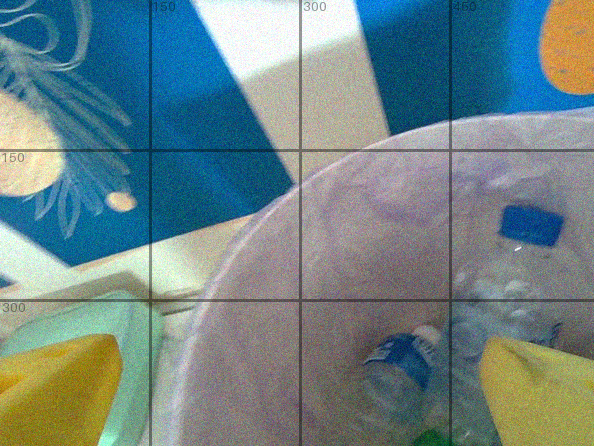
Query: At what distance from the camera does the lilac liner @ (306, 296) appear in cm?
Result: About 24.6 cm.
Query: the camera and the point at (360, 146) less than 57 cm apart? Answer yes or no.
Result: yes
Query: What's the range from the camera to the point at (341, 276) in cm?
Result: I'd estimate 26.1 cm.
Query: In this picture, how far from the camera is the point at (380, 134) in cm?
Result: Looks like 39.7 cm.
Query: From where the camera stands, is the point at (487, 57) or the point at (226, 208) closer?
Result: The point at (487, 57) is nearer the lens.
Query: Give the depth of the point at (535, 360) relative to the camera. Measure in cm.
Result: I'd say 7.6 cm.
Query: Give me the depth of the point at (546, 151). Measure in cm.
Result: I'd estimate 19.6 cm.
